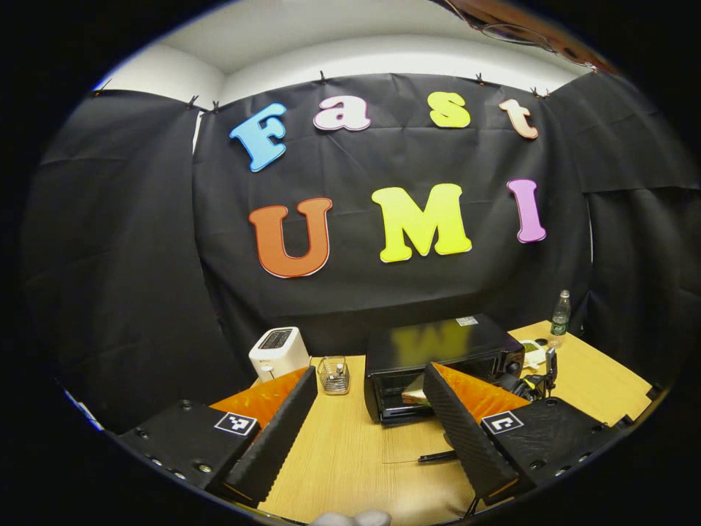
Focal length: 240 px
**Question:** Estimate how far from the lens the point at [434, 127] is. In inches, please. Just the number.
**Answer:** 26.5

**Question:** Work out how far the point at [284, 253] is from the camera's viewpoint. In inches, please. Just the number.
**Answer:** 29.1

**Question:** distance from camera to the point at [390, 290]? In inches, please. Just the number.
**Answer:** 28.3

**Question:** Checking: how far is the point at [543, 172] from my camera right now? In inches, please. Just the number.
**Answer:** 24.1

**Question:** Length of the straight line joining the point at [238, 291] and the point at [518, 256]? In inches, please. Just the number.
**Answer:** 39.6

**Question:** Does the point at [238, 291] lie beyond 20 inches of the camera?
**Answer:** yes

